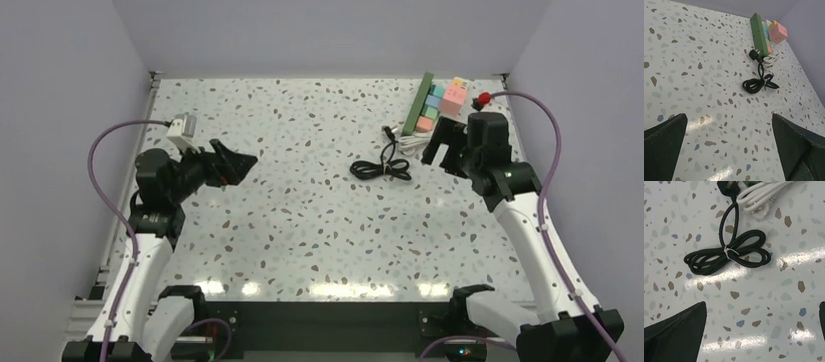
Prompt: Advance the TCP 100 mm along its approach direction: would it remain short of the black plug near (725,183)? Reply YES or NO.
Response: YES

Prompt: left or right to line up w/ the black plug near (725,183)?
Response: left

